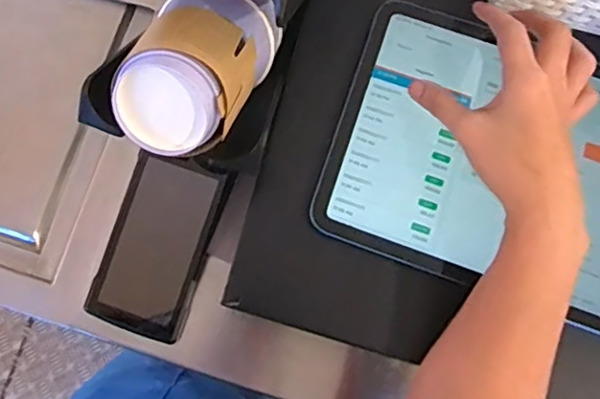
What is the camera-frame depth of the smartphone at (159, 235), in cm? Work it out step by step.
Edges: (187, 161), (128, 331)
Real size parallel to the image plane ≈ 14.9 cm
Size in pixels = √((187 − 128)² + (331 − 161)²) = 180 px
Focal length ≈ 580 px
Depth = focal length × real size ÷ size in pixels = 580 × 14.9 ÷ 180 = 48.0 cm
